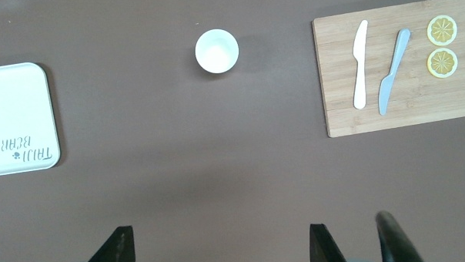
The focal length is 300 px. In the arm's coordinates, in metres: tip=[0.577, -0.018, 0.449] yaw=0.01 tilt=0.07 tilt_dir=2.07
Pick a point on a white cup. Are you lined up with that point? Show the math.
White cup: at (216, 48)
Where the gripper would land: (241, 137)
Offset right in the picture ≈ -0.041 m
Offset up in the picture ≈ 0.169 m
Picture right, in the arm's axes = (cos(yaw), sin(yaw)) = (cos(0.01), sin(0.01)) = (1.000, 0.010)
Picture up, in the arm's axes = (-sin(yaw), cos(yaw)) = (-0.010, 1.000)
Move = offset right × picture right + offset up × picture up = -0.041 × (1.000, 0.010) + 0.169 × (-0.010, 1.000) = (-0.043, 0.169) m
Goal = tip + move = (0.577, -0.018) + (-0.043, 0.169) = (0.534, 0.151) m
Distance to move = √((-0.043)² + 0.169²) = 0.174 m
Lined up (within 0.02 m)? 0.174 ≥ 0.02, so no
